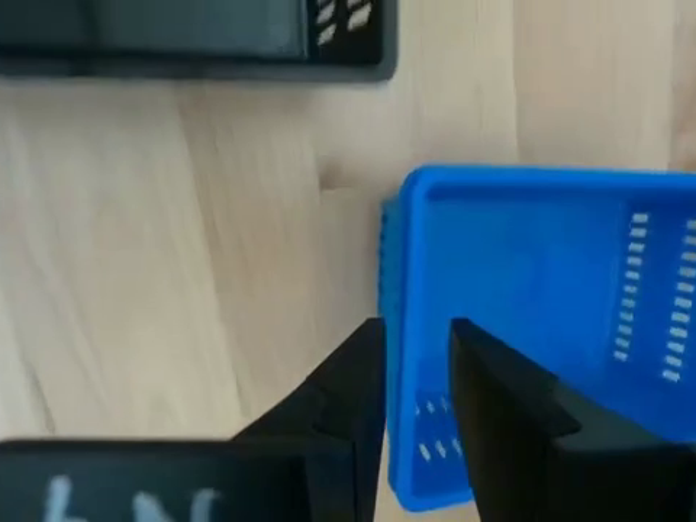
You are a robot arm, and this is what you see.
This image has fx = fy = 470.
<question>At what distance from the camera does point x=399, y=434 appear? [inches]</question>
<answer>approx. 5.9 inches</answer>
<question>camera to point x=635, y=274 distance pls
[inches]</question>
<answer>approx. 9.1 inches</answer>
<question>Tell me whether point x=360, y=22 is closer to the camera than the blue basket located at x=579, y=313. Write 1 for yes and 0 for no.</question>
<answer>1</answer>
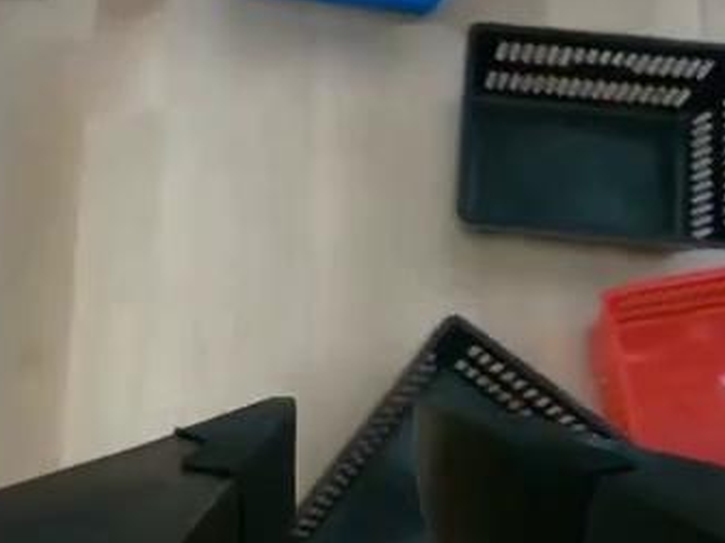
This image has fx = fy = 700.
<question>At what distance from the camera does the tilted black basket located at x=373, y=535 appear? [inches]</question>
<answer>approx. 14.4 inches</answer>
<question>camera to point x=388, y=241 distance pls
[inches]</question>
<answer>approx. 16.5 inches</answer>
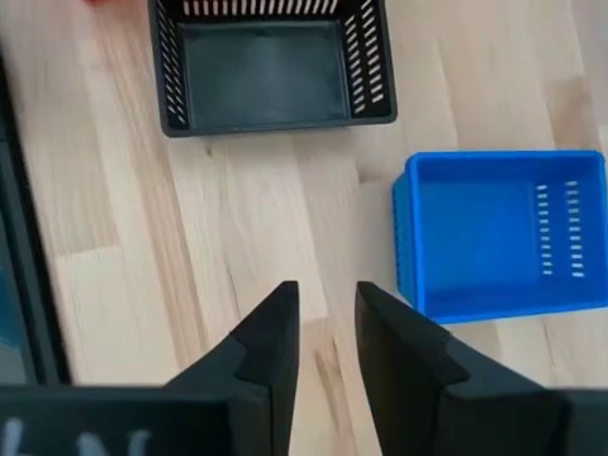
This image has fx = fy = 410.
<question>At what distance from the camera does the black basket located at x=265, y=63 appear? [inches]</question>
<answer>approx. 12.5 inches</answer>
<question>camera to the blue basket located at x=506, y=234 distance pls
[inches]</question>
<answer>approx. 14.1 inches</answer>
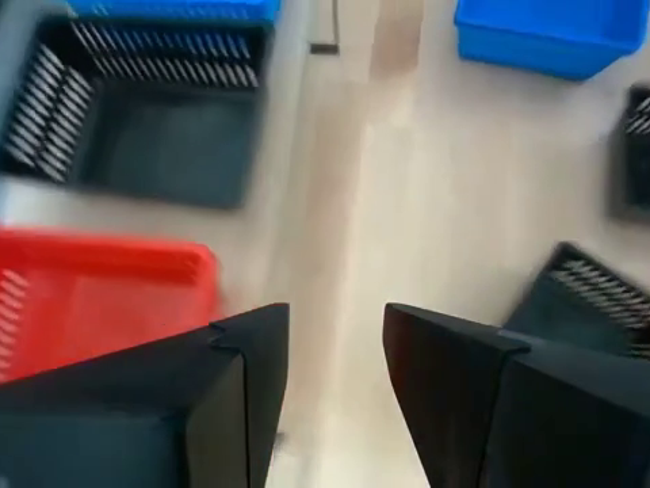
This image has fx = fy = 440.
<question>At what distance from the camera does point x=605, y=84 appear? [inches]</question>
<answer>approx. 17.8 inches</answer>
<question>camera to point x=297, y=141 distance pls
[inches]</question>
<answer>approx. 17.8 inches</answer>
